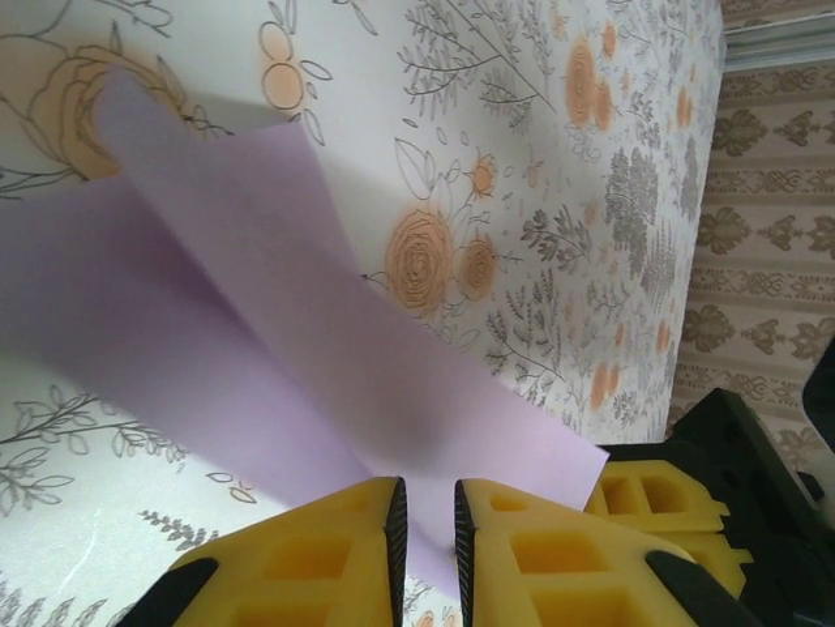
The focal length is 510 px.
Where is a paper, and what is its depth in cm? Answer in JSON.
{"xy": [204, 303], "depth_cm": 11.0}
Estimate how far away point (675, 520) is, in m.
0.126
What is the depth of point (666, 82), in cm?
43.7
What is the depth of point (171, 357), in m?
0.110
